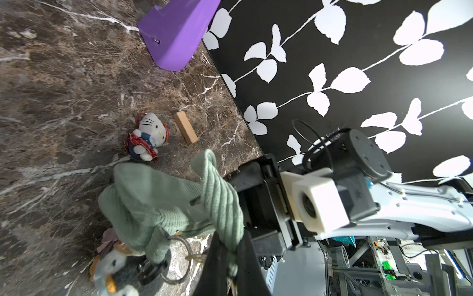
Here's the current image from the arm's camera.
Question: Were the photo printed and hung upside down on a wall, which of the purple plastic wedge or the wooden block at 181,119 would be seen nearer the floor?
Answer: the purple plastic wedge

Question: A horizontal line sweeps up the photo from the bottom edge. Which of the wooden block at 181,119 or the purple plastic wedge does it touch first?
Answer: the wooden block

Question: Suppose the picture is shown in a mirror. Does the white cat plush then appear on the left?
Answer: no

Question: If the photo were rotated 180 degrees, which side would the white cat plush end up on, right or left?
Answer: right

